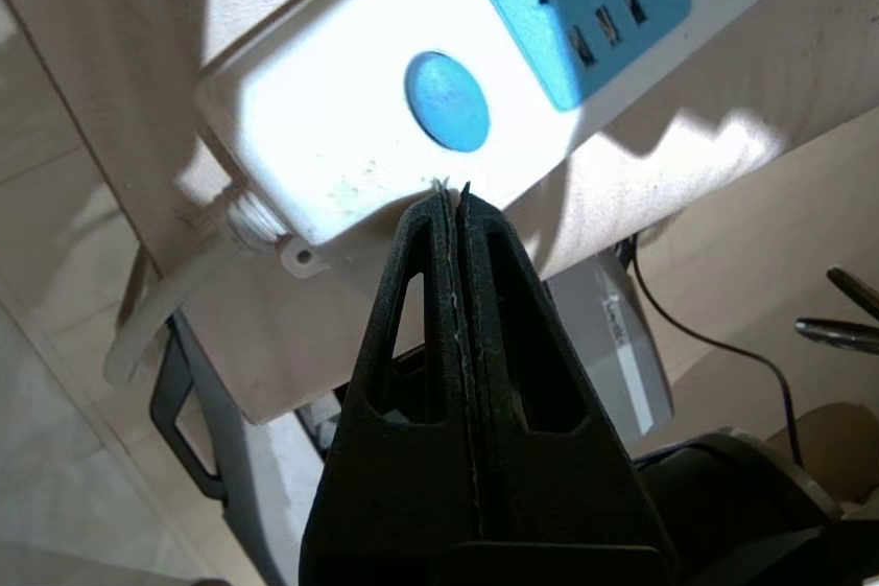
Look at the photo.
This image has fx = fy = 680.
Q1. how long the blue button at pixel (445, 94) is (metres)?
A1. 0.021 m

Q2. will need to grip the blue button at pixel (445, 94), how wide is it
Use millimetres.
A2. 14 mm

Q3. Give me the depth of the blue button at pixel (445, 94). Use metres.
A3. 0.133 m

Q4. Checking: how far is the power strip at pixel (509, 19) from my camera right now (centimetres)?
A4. 13.4 cm

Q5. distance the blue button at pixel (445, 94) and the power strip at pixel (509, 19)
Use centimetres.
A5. 2.0 cm

